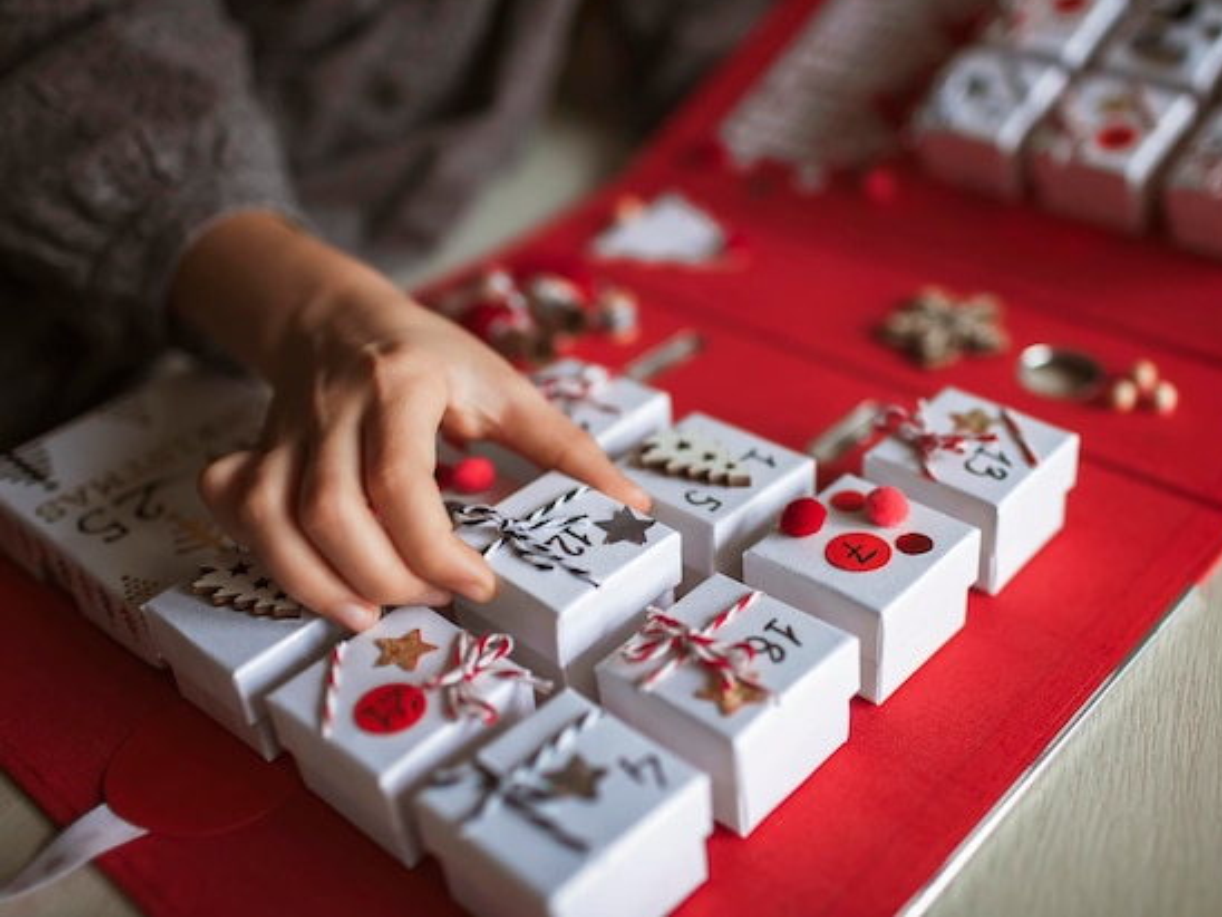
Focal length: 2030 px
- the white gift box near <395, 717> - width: 5.4cm.
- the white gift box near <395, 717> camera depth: 46.8cm.
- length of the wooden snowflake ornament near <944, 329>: 4.0cm.
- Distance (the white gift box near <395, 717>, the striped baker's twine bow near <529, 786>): 4.1cm.
